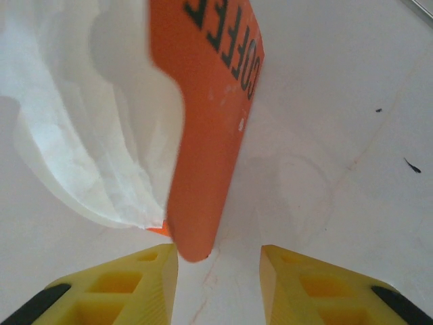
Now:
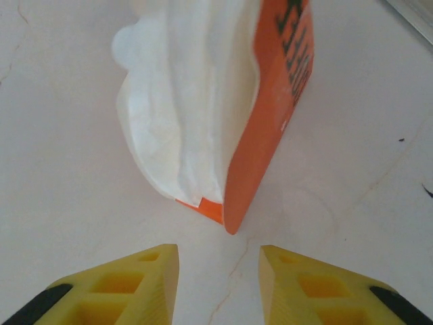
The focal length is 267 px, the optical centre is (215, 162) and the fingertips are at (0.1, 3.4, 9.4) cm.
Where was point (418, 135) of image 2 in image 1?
[396, 104]
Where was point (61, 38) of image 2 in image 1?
out of view
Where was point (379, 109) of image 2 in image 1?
[352, 78]
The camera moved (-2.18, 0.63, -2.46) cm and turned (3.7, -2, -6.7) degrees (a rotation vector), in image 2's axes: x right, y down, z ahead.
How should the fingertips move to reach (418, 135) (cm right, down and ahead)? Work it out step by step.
Match in image 1: (396, 104)
Lens distortion: small
With the camera's turn undone = (396, 104) rotated by (-3.7, 2, 6.7) degrees = (413, 143)
Shift in y = 143 - 135 = 8 px, too small to triangulate
Depth by eye ≈ 18.4 cm
Right of the camera ≈ 14.2 cm
Down from the camera ≈ -1.9 cm
Offset = (right, down, depth) - fingertips = (14.2, -1.9, 18.4) - (0.1, 3.4, 9.4) = (14.1, -5.3, 9.0) cm
Would closing now pinch that exact spot? no
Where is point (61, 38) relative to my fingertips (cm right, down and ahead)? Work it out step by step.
Match in image 1: out of view, so can't triangulate
Depth by eye ≈ 24.7 cm
Right of the camera ≈ -14.4 cm
Down from the camera ≈ -11.6 cm
Offset = (right, down, depth) - fingertips = (-14.4, -11.6, 24.7) - (0.1, 3.4, 9.4) = (-14.5, -15.0, 15.3) cm
Would closing now pinch that exact spot? no
